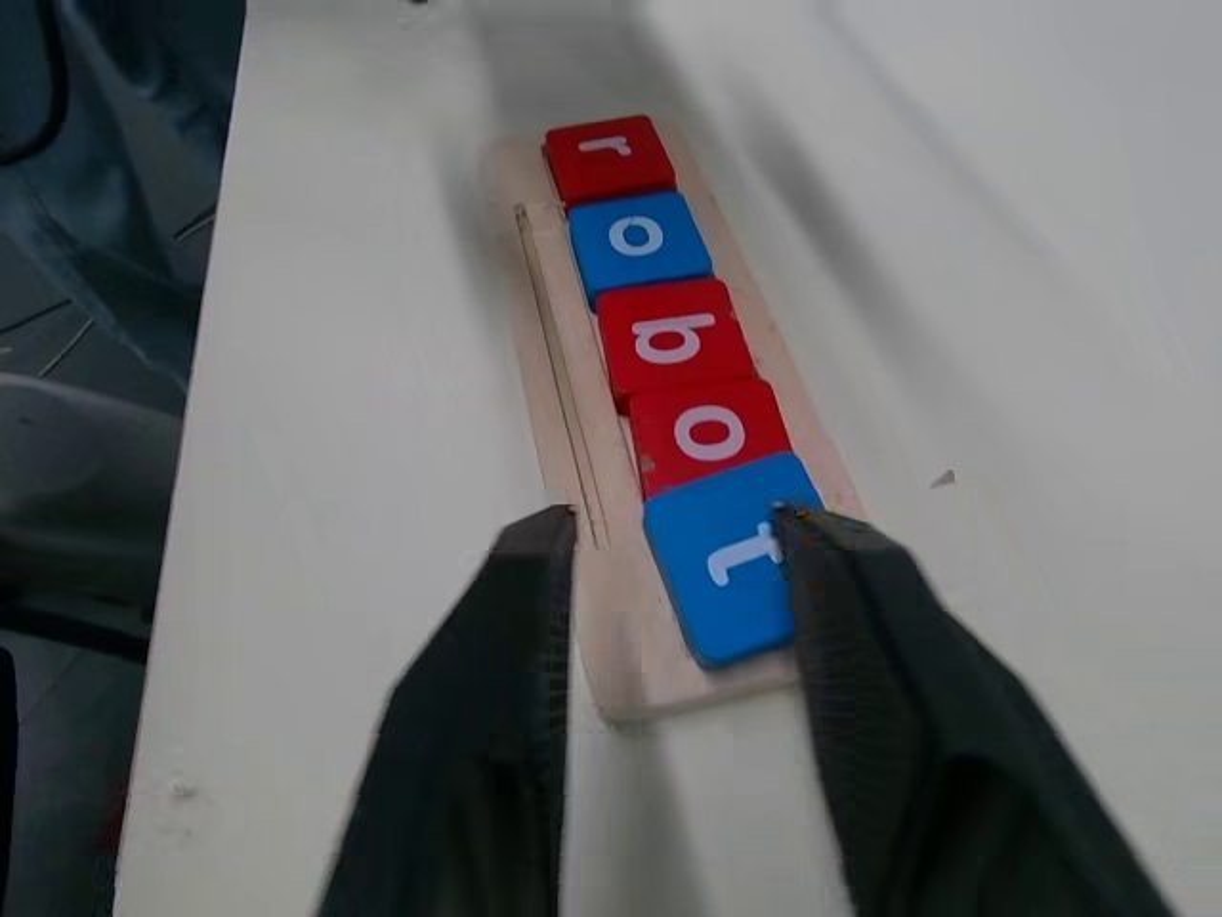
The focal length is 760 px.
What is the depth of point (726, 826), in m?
0.128
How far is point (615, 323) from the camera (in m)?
0.174
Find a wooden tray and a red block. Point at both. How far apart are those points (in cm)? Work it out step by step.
Wooden tray: at (642, 673), depth ≈ 13.9 cm
Red block: at (673, 335), depth ≈ 17.2 cm
Gap across the image ≈ 6.8 cm
Depth gap = 17.2 - 13.9 = 3.3 cm
Straight-line distance = sqrt(gap across the image^2 + depth gap^2) = sqrt(6.8^2 + 3.3^2) = 7.6 cm
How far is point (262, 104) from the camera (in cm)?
24.3
